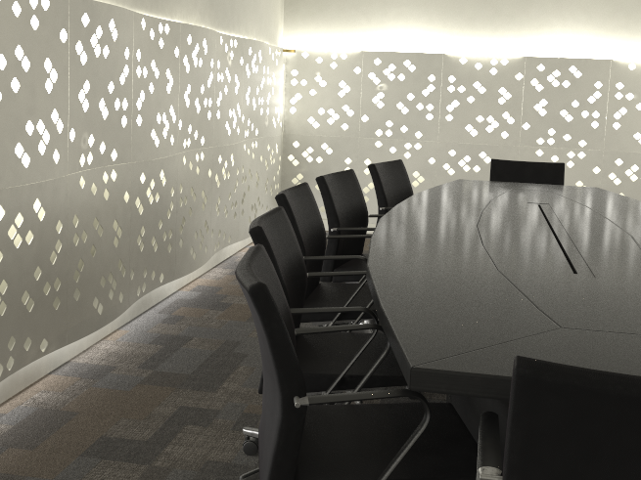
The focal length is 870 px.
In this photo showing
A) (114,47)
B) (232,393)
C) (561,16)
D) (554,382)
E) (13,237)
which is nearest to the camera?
(554,382)

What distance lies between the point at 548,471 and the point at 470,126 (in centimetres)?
547

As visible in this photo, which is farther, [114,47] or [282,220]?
[114,47]

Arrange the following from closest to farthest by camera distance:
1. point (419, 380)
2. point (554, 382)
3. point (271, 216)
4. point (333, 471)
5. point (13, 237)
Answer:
point (554, 382), point (419, 380), point (333, 471), point (271, 216), point (13, 237)

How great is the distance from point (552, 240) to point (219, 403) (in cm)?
127

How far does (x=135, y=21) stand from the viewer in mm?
3702

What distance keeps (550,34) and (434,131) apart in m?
1.10

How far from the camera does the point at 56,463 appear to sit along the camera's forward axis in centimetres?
255

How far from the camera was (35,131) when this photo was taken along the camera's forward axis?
2917 millimetres

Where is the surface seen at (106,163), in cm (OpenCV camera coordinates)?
(-88, -32, 357)

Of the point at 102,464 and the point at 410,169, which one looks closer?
the point at 102,464

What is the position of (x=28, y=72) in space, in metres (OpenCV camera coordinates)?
(-0.97, -0.56, 2.86)

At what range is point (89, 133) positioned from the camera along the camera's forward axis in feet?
11.1

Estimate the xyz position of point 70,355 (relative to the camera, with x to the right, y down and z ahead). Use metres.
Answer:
(-1.00, 0.46, 3.49)

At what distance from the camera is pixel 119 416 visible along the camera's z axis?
292cm

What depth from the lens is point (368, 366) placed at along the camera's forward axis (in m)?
2.34

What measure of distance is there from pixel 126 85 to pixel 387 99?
3144 mm

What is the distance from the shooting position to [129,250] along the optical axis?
3.84 metres

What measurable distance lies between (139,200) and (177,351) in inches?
32.0

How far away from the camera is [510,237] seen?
2861mm

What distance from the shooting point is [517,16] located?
635cm

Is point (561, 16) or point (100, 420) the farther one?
point (561, 16)

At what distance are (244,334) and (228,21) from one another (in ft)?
7.25
